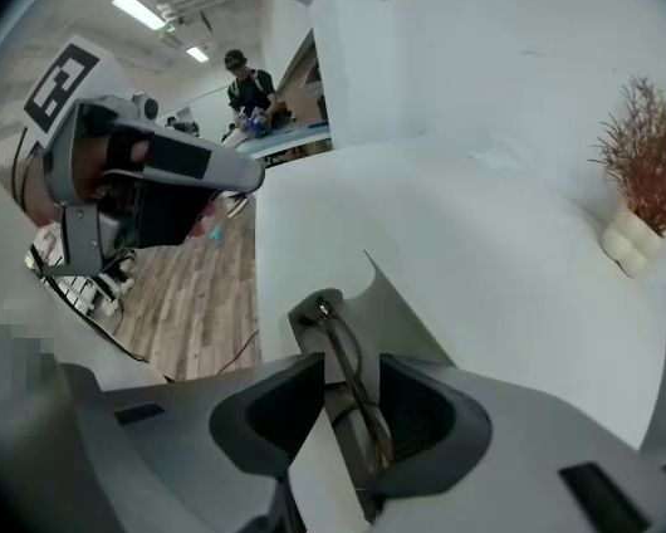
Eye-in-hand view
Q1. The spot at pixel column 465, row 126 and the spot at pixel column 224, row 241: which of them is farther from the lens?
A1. The spot at pixel column 224, row 241.

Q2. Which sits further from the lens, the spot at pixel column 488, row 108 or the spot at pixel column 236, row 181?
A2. The spot at pixel column 488, row 108.

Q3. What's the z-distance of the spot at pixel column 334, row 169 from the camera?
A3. 41.3 cm.

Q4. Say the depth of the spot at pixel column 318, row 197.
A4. 32.8 cm.

